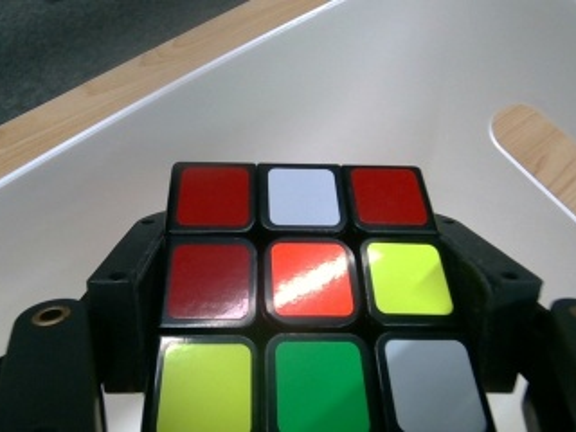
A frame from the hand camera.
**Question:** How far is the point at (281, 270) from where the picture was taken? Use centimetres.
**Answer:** 8.2

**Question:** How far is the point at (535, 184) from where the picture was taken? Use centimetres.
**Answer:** 17.4

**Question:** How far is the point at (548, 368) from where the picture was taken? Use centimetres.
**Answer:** 6.6

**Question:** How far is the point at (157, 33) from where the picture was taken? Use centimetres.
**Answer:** 113.1

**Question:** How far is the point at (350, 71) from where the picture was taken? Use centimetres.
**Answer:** 15.4

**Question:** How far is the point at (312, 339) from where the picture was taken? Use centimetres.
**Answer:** 7.3

